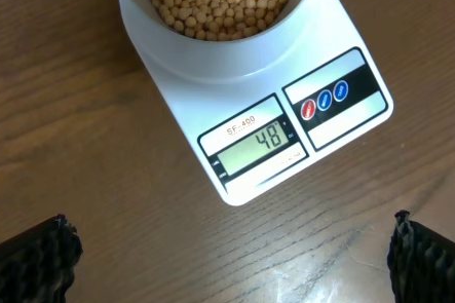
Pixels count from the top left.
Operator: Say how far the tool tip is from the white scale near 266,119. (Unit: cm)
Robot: Approximately 16.0 cm.
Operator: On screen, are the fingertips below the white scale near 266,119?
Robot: Yes.
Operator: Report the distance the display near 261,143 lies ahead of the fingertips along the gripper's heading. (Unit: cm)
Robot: That'd be 14.7 cm.
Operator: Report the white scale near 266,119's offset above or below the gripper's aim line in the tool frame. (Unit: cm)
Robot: Move 3.6 cm down.
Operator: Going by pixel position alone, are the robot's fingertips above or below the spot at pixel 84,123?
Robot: The robot's fingertips appear below the spot at pixel 84,123 in the 2D image.
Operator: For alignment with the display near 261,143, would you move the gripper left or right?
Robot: Pretty sure it's right.
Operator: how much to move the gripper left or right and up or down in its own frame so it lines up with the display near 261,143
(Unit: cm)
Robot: It's 2.0 cm right and 5.2 cm down in the gripper's frame.
